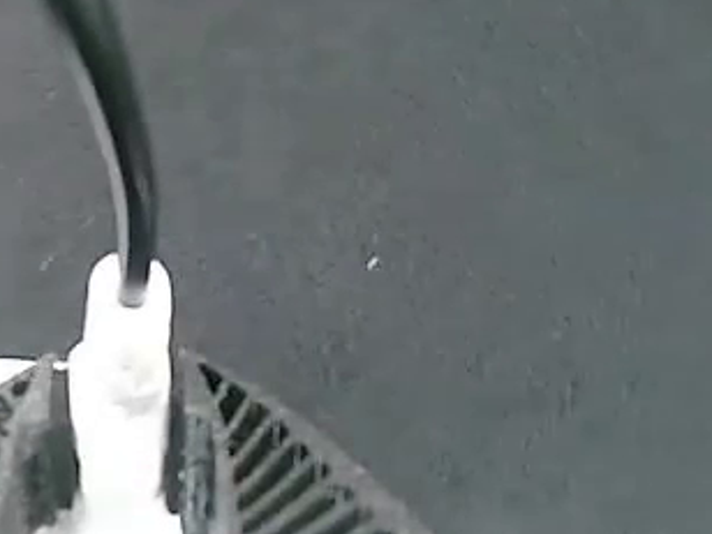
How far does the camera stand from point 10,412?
0.11 m

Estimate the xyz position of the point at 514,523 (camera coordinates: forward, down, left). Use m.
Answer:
(0.187, 0.045, -0.027)

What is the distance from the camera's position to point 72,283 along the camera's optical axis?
0.17 m

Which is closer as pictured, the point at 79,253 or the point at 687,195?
the point at 79,253

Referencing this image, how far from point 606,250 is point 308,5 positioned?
0.08 m

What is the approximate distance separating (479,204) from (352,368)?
4.8cm

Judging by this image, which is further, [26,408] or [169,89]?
[169,89]

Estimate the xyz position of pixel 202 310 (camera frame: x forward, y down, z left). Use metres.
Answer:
(0.180, 0.008, 0.027)

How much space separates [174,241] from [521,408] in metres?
0.07

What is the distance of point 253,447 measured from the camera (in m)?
0.11

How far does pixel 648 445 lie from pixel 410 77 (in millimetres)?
87

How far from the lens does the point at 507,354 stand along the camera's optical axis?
0.661ft

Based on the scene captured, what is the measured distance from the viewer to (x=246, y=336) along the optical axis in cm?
18.1

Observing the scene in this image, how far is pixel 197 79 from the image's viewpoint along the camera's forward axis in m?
0.20

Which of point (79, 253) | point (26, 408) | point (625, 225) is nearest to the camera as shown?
point (26, 408)

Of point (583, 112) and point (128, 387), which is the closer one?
point (128, 387)

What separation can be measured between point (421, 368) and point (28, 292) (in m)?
0.07

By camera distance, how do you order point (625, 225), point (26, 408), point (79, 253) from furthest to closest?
1. point (625, 225)
2. point (79, 253)
3. point (26, 408)

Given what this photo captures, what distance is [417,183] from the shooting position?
21.0 cm

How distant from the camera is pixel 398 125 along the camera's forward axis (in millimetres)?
215

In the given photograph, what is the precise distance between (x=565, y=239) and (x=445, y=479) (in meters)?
0.06

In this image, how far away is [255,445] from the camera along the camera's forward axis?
0.375 ft

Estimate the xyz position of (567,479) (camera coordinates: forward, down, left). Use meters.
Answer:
(0.195, 0.039, -0.038)
